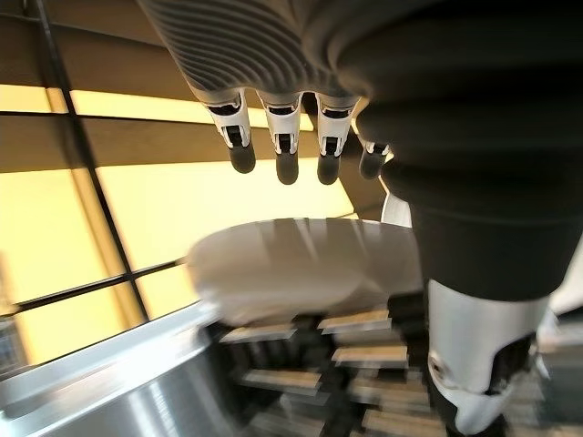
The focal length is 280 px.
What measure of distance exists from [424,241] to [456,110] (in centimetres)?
2.8

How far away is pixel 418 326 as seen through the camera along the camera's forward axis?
11.8 centimetres

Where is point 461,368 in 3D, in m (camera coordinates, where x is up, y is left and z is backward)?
(-0.033, -0.041, -0.072)

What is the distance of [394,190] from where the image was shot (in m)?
0.065

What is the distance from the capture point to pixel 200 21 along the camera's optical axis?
2.49 inches

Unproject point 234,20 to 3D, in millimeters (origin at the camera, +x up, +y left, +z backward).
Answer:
(46, 13, -61)

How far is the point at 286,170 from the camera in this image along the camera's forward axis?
0.495 feet

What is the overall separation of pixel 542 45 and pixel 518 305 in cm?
4.6

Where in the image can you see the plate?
(301, 264)

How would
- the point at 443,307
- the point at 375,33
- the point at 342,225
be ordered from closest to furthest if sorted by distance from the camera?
the point at 375,33 < the point at 443,307 < the point at 342,225

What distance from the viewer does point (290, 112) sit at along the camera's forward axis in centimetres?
12.4

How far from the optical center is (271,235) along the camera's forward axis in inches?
4.81

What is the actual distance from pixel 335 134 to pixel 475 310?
10.2cm

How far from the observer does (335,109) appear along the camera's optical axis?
0.125m

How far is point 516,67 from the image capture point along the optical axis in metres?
0.041

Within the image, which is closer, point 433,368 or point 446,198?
point 446,198

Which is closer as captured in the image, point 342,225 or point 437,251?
point 437,251

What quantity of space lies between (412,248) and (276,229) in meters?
0.055
